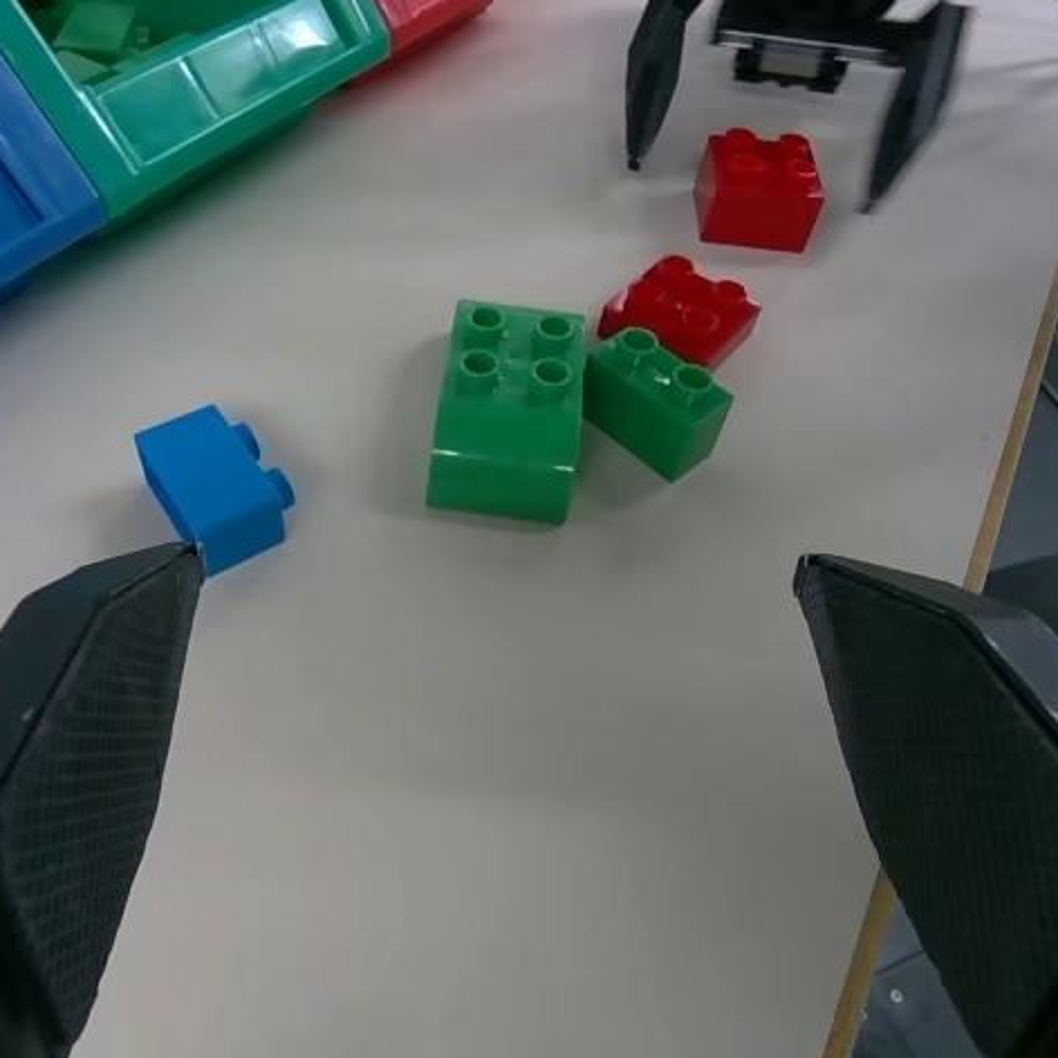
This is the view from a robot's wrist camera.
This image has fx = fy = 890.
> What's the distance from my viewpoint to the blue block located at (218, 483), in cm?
That's 18.3 centimeters.
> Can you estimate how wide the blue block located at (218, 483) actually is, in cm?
My estimate is 2.2 centimeters.
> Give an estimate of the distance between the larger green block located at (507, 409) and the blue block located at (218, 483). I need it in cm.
roughly 6.4 centimeters
